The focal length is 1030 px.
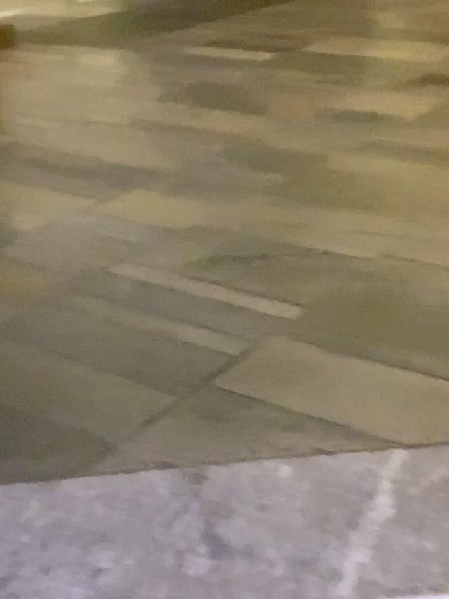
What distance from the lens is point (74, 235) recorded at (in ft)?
7.42

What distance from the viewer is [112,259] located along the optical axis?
83.5 inches

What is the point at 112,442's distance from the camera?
1.49 m

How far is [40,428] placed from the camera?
1.53 meters

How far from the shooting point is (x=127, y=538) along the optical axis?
50.3 inches

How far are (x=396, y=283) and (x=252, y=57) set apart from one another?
222cm

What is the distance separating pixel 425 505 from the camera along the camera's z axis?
4.30 ft

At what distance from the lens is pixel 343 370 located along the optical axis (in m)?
1.64

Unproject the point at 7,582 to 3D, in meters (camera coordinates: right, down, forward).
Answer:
(-0.25, 0.33, 1.21)

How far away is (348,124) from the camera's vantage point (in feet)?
9.89

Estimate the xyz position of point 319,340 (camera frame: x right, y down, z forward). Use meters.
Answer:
(0.16, 0.07, 1.74)

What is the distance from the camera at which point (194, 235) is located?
222cm

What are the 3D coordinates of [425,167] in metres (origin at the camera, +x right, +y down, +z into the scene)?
(0.51, -0.33, 2.60)
